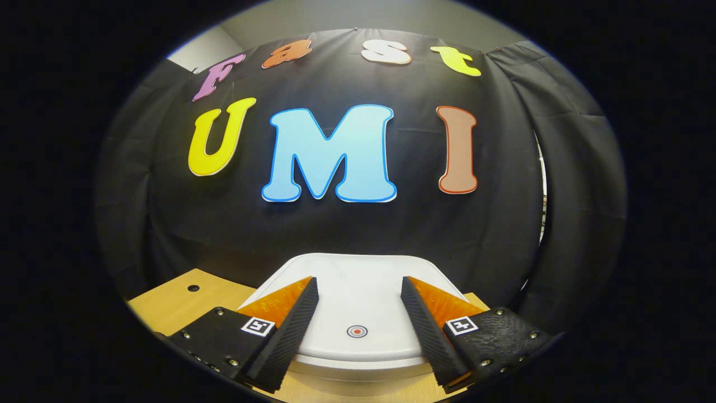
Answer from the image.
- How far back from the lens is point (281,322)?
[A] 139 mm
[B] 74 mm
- [B] 74 mm
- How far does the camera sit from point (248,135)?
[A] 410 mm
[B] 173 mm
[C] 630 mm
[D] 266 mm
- [A] 410 mm
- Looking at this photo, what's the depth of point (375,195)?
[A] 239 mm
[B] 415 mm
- [B] 415 mm
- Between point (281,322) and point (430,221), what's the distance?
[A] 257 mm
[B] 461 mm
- [B] 461 mm
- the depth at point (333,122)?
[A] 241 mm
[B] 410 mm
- [B] 410 mm
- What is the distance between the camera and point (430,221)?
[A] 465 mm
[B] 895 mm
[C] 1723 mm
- [A] 465 mm
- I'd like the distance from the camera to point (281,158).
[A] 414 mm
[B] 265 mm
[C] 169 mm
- [A] 414 mm
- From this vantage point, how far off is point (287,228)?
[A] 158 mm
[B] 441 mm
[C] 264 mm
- [B] 441 mm
